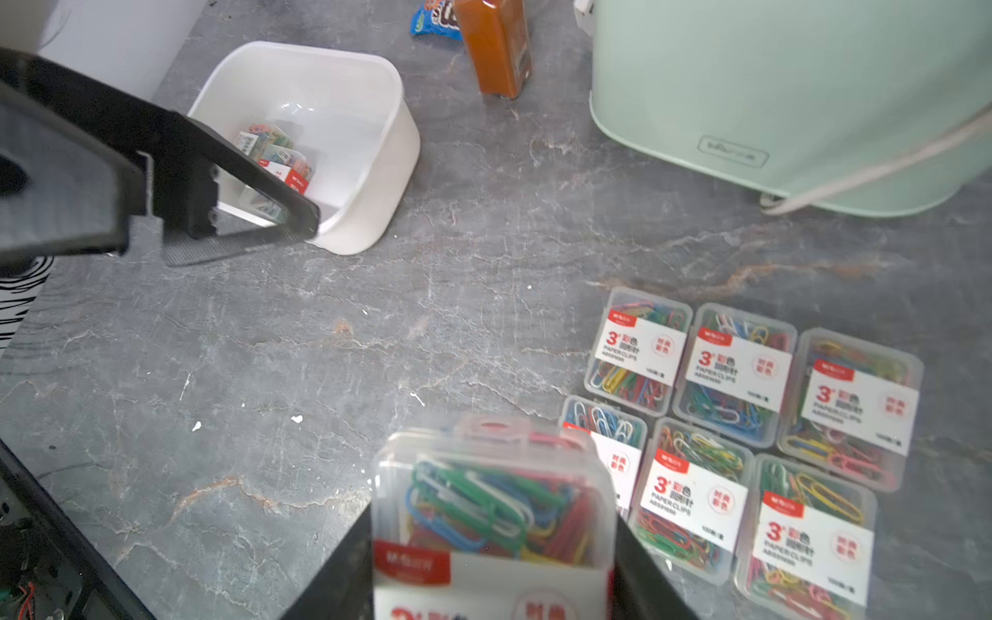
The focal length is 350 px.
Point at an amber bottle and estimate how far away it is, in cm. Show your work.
Location: (497, 48)
Endpoints: (468, 50), (528, 45)
Apparent size = √((528 − 468)² + (50 − 45)²) = 60 px
Physical size ≈ 5.2 cm
Depth = focal length × physical size ÷ apparent size = 350 × 5.2 ÷ 60 = 30.3 cm
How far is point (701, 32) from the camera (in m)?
0.176
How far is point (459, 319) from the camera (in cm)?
28.8
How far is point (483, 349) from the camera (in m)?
0.276
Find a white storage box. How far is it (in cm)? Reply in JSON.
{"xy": [375, 161], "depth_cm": 27.2}
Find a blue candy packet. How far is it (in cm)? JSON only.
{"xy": [434, 21], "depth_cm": 36.1}
